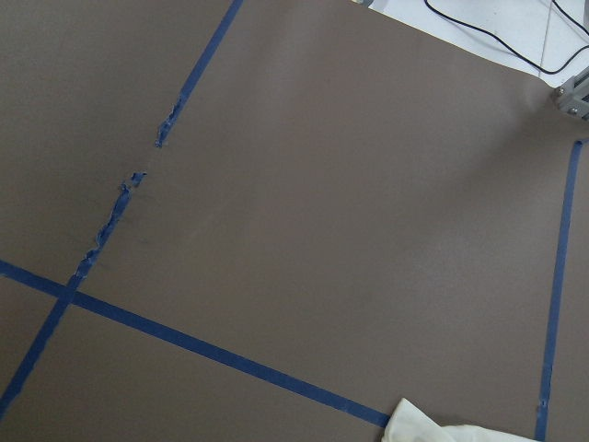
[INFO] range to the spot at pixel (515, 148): 45 cm.
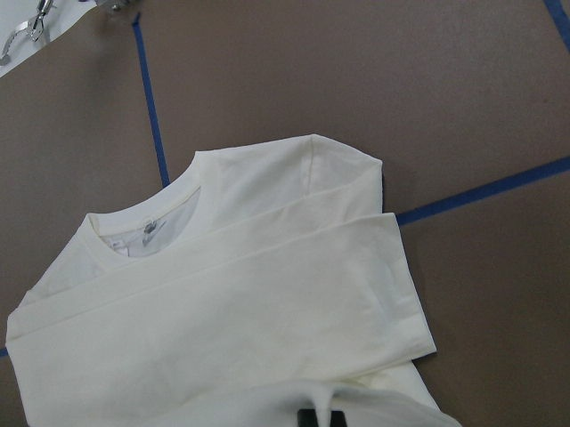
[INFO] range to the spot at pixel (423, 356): 33 cm.
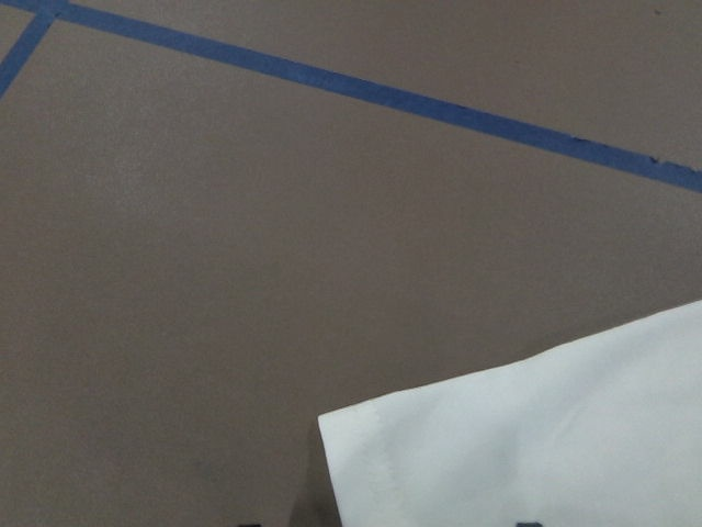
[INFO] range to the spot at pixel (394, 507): 16 cm.
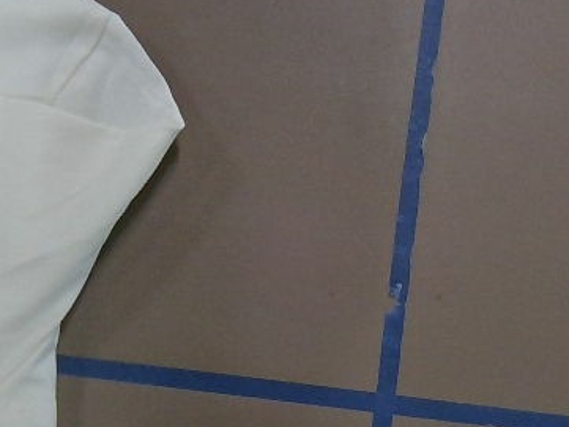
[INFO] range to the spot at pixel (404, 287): 37 cm.
